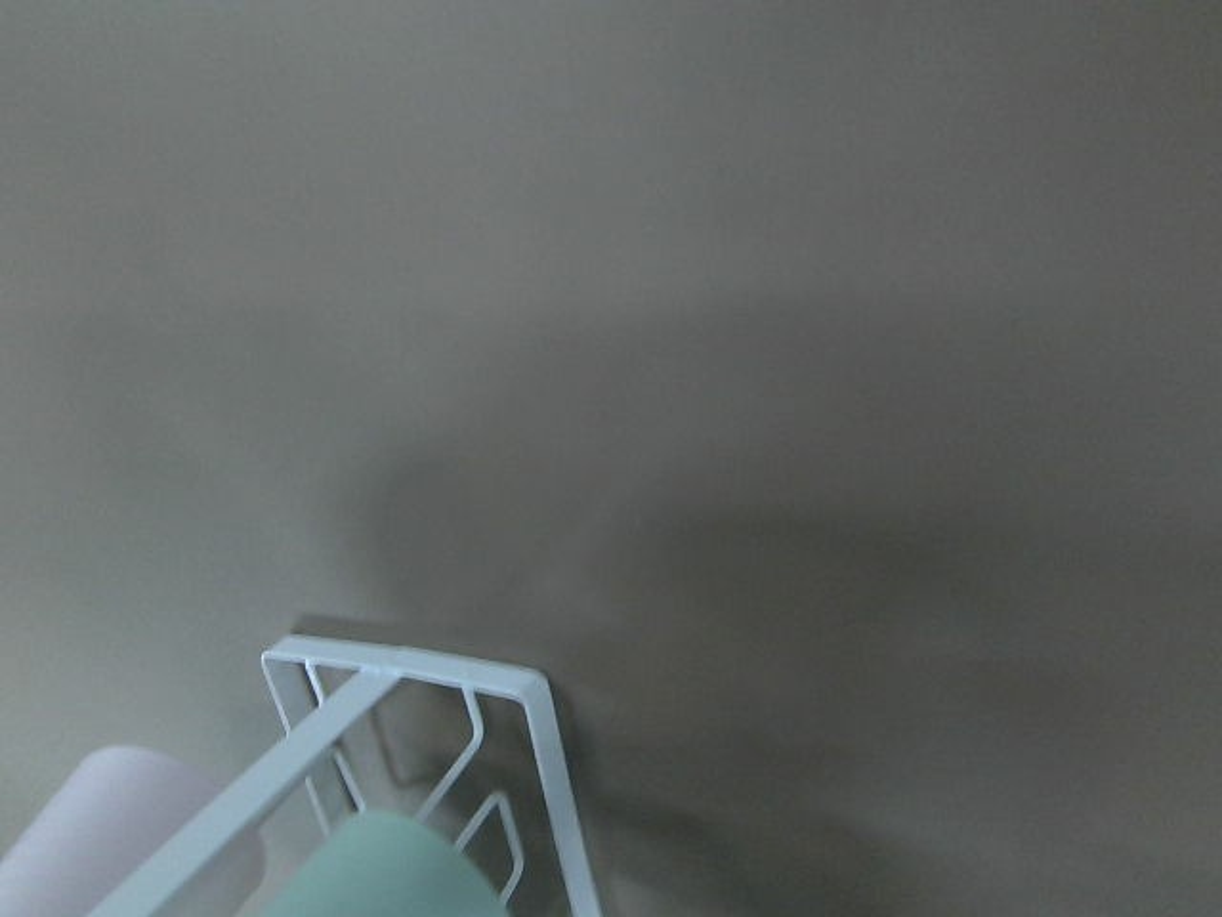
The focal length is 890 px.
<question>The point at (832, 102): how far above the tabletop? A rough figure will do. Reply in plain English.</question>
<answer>Its height is 0 cm.</answer>
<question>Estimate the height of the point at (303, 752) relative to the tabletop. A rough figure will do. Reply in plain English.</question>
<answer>It's 6 cm up.</answer>
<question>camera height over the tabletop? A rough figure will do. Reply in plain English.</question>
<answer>It's 22 cm up.</answer>
